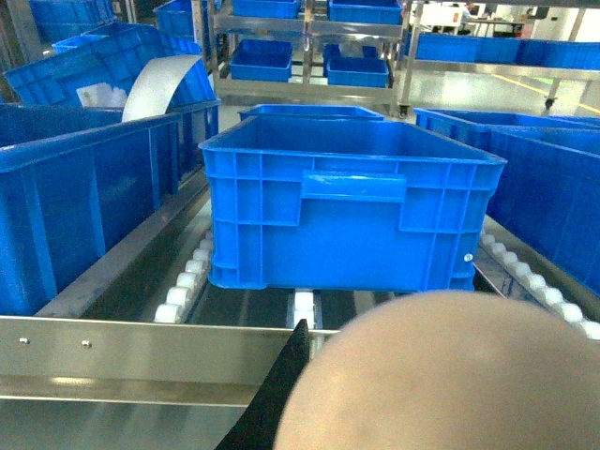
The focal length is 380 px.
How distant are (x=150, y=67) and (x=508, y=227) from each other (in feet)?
2.430

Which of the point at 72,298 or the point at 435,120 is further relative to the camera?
the point at 435,120

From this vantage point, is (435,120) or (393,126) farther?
(435,120)

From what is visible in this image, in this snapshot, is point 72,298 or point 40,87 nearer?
point 72,298

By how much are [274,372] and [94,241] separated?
1.351 feet

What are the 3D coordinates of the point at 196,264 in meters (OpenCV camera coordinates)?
(-0.150, 0.043, 0.500)

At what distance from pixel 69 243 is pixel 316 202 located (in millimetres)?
257

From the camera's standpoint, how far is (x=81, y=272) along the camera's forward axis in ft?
1.358

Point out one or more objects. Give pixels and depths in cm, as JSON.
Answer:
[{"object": "beige tray", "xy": [451, 375], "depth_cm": 6.6}]

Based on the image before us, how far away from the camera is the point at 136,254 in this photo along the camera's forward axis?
470 millimetres

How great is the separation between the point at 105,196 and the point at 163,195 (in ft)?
0.745

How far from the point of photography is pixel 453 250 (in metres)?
0.398

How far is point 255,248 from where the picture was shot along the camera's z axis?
404mm

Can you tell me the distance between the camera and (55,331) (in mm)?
332

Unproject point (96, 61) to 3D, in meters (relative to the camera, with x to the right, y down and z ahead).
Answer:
(-0.428, -0.346, 0.749)

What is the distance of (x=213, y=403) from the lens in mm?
363

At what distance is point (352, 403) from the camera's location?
0.220 feet

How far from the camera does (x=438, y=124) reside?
98.0 cm
